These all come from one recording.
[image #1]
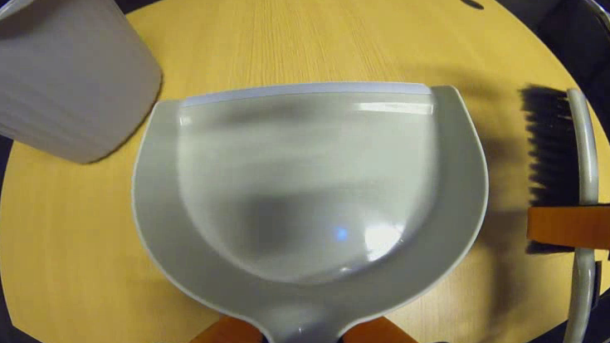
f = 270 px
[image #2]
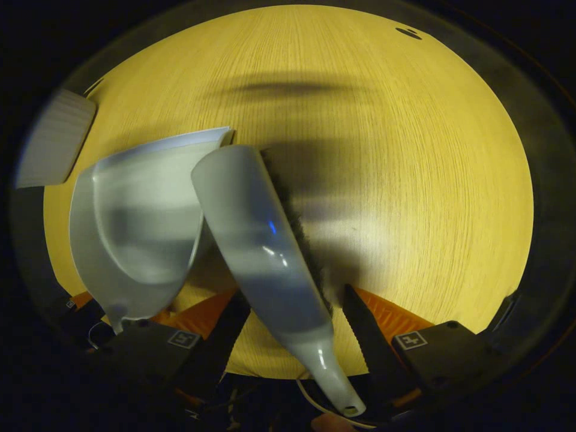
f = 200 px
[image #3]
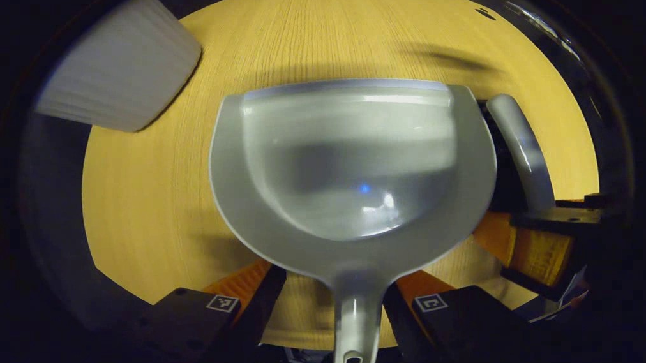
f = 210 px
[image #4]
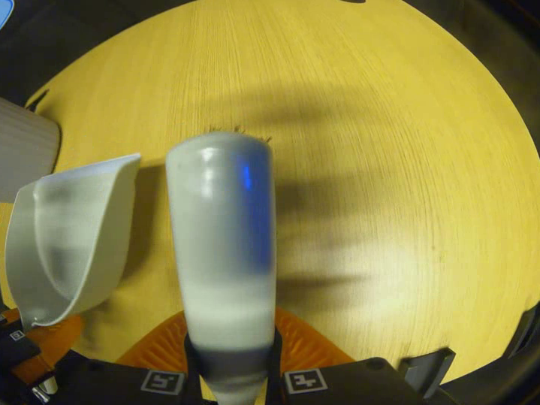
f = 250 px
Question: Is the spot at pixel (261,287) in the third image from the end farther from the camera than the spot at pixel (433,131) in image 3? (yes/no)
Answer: no

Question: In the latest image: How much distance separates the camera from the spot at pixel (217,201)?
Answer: 77 mm

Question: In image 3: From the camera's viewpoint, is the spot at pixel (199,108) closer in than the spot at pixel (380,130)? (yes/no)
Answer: no

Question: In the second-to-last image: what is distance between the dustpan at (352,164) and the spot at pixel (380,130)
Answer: 34 mm

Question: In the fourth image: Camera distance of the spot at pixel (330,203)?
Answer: 213 mm

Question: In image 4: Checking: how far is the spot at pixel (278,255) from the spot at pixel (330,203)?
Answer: 71 mm

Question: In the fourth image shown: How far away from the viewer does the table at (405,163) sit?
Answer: 206 mm

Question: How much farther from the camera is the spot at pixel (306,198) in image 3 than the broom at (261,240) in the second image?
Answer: 41 mm

